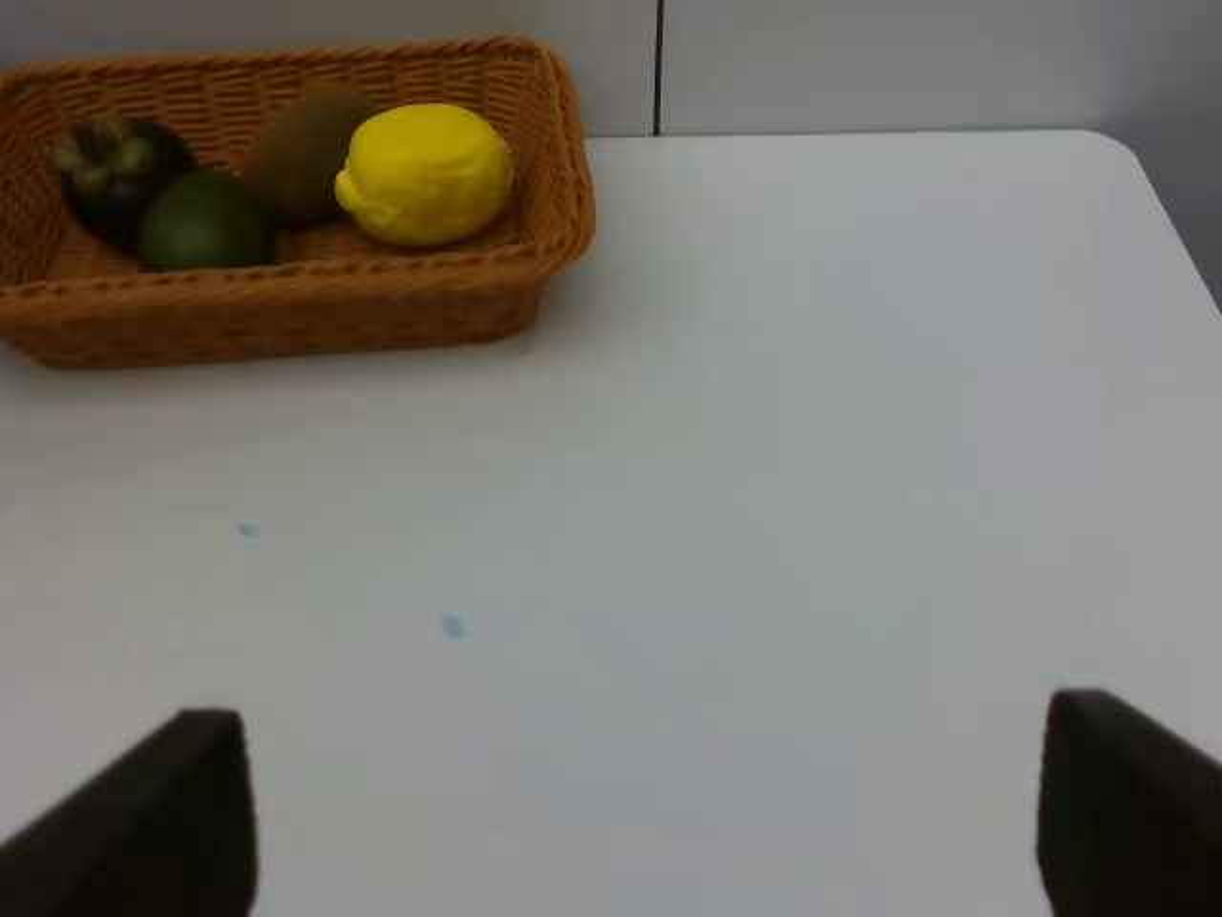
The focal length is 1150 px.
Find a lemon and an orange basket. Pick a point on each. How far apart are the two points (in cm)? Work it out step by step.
Lemon: at (426, 180), depth ≈ 54.1 cm
Orange basket: at (340, 291), depth ≈ 48.1 cm
Gap across the image ≈ 6.6 cm
Depth gap = 54.1 − 48.1 = 6.0 cm
Total distance = √(gap across the image² + depth gap²) = √(6.6² + 6.0²) = 8.9 cm
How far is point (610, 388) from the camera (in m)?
0.534
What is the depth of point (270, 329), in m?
0.517
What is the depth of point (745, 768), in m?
0.403
